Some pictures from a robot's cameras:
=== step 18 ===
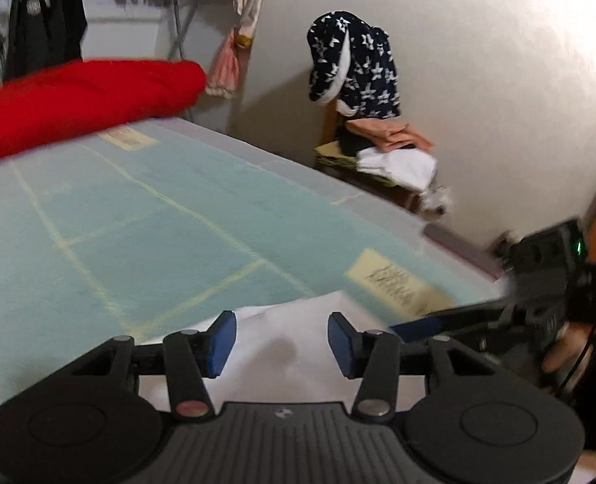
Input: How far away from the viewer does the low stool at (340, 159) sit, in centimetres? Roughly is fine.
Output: Around 107 centimeters.
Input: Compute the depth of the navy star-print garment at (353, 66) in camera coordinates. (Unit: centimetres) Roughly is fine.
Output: Around 103 centimeters.
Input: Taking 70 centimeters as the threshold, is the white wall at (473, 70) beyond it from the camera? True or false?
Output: True.
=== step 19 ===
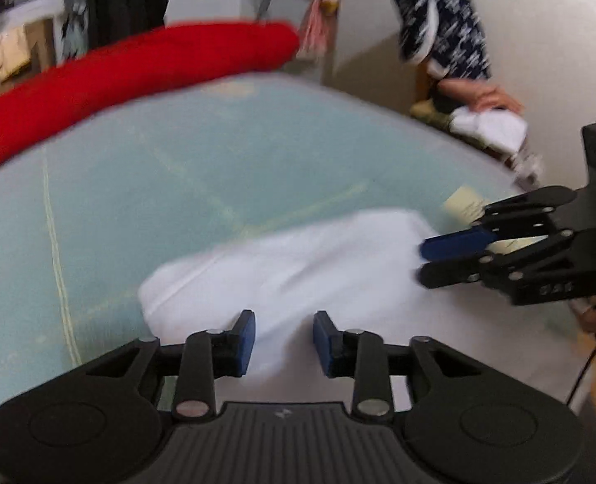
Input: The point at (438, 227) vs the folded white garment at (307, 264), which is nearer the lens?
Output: The folded white garment at (307, 264).
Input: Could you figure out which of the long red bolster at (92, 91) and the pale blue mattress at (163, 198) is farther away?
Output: The long red bolster.
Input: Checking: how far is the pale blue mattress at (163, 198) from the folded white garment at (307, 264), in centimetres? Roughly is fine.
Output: Around 19 centimeters.
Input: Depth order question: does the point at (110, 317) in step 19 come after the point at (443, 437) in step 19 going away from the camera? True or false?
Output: True.
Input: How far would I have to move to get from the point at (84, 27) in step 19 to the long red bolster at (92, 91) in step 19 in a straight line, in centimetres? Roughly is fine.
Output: Around 137 centimeters.
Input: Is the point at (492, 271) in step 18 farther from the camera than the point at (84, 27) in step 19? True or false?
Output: False.
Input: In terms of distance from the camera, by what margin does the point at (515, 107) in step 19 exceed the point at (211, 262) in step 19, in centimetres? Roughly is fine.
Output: Around 67 centimeters.
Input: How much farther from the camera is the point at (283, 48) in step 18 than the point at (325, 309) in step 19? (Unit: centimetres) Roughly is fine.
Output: 139 centimeters.
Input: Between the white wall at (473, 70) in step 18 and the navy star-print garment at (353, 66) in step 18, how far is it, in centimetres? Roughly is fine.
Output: Around 60 centimeters.
